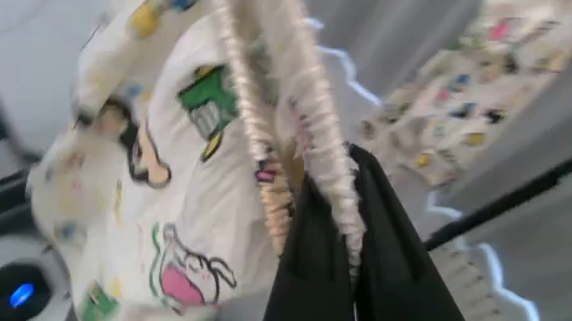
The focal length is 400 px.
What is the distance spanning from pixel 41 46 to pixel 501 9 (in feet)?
4.123

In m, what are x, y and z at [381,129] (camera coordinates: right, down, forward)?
(0.199, -0.065, 0.838)

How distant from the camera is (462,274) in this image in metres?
0.870

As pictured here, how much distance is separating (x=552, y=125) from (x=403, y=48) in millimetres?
556

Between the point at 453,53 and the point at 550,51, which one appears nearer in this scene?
the point at 550,51

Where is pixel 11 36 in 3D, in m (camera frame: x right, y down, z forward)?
(-0.809, -0.366, 1.225)

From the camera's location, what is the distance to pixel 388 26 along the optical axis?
4.740 ft

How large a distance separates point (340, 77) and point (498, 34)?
1141 millimetres

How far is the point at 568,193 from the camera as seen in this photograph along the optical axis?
1116 mm

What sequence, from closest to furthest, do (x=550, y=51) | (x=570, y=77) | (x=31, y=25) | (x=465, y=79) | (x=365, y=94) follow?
(x=550, y=51) → (x=465, y=79) → (x=570, y=77) → (x=31, y=25) → (x=365, y=94)

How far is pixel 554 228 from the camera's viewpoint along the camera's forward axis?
1.182 metres

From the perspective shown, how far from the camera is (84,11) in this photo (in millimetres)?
1362

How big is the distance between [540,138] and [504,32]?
0.777 meters

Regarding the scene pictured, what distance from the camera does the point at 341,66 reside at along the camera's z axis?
1678 millimetres

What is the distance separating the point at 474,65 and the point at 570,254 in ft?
3.065

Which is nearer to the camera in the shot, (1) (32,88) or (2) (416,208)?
(1) (32,88)

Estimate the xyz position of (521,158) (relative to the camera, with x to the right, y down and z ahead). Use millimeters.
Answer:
(721, -8, 1199)

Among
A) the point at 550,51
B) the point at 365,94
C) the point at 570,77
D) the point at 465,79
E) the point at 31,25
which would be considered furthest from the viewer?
the point at 365,94

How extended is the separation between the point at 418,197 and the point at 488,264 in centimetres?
33.7

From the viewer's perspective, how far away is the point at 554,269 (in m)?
1.235

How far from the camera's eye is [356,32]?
1.576 meters

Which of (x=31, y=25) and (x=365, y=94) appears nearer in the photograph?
(x=31, y=25)

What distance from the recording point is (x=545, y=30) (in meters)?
0.464
